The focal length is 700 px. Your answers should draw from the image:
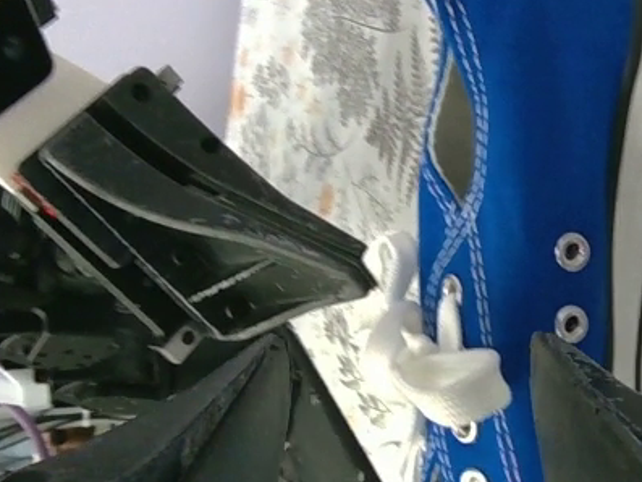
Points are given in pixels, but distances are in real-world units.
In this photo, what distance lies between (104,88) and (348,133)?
0.15m

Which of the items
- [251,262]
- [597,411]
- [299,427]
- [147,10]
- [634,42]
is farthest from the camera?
[147,10]

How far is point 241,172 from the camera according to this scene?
0.863 ft

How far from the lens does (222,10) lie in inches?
29.07

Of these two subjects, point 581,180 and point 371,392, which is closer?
point 581,180

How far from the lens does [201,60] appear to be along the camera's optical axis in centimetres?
75.4

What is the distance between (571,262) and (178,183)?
0.523 feet

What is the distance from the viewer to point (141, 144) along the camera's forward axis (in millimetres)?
270

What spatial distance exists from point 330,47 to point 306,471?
26.5 centimetres

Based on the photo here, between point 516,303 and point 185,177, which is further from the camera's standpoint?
point 185,177

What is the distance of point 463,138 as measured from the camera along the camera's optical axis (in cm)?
17.1

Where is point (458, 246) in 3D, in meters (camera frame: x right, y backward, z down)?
(0.036, -0.180, 0.002)

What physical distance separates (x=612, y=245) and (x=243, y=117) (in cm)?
50.0

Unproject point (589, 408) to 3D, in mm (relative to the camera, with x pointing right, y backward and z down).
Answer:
(39, -96, 24)

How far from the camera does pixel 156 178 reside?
0.26 meters

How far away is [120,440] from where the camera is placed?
9.2cm

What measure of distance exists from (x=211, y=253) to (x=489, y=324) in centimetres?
13.6

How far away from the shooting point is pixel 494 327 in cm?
16.6

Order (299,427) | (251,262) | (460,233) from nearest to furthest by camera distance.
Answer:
1. (460,233)
2. (251,262)
3. (299,427)

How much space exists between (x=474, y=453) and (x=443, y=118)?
87 millimetres

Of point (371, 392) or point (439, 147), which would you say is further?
point (371, 392)

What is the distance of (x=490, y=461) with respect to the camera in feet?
0.56

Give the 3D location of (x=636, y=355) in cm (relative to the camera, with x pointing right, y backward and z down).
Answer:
(8.1, -17.0, 2.9)
